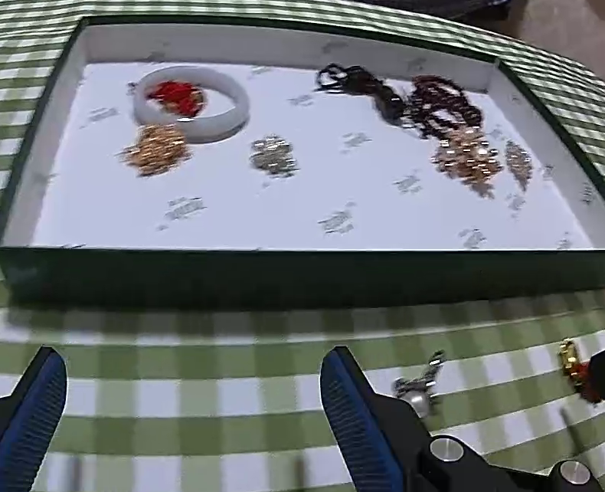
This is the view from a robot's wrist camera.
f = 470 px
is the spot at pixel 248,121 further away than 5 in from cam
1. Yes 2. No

1.

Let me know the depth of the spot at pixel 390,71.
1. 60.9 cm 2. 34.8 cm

2.

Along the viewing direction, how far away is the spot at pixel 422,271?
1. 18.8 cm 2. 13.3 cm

1.

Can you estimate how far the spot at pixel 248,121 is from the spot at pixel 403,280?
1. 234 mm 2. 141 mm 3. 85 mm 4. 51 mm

2.

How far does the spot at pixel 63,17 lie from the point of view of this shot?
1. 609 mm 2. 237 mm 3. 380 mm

3.

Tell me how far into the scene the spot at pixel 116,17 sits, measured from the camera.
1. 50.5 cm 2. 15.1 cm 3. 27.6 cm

3.

